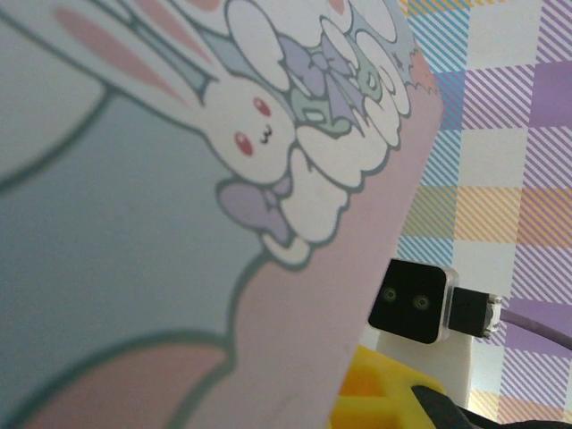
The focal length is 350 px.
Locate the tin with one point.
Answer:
(134, 223)

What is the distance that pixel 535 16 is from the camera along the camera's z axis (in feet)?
1.591

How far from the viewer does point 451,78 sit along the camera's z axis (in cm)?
53.8

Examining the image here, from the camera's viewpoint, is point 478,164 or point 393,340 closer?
point 393,340

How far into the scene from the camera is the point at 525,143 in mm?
514

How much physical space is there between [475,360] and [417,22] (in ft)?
1.850

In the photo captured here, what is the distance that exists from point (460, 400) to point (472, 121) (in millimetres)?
476

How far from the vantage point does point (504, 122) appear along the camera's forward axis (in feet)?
1.705

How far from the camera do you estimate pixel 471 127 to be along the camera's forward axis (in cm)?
53.9

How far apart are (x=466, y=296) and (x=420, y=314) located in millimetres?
25

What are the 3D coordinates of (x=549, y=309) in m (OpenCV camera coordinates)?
(0.415, 0.145, 0.536)

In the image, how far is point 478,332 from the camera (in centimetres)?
17.6

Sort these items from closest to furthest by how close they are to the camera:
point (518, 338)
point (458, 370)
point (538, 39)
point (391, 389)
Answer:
point (391, 389) < point (458, 370) < point (538, 39) < point (518, 338)

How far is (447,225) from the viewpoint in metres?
0.575

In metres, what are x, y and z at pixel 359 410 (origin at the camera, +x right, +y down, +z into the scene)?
(0.013, 0.032, 0.058)

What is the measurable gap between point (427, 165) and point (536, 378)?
38.4cm

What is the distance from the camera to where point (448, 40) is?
531 millimetres

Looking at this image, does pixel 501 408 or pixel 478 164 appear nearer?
pixel 478 164
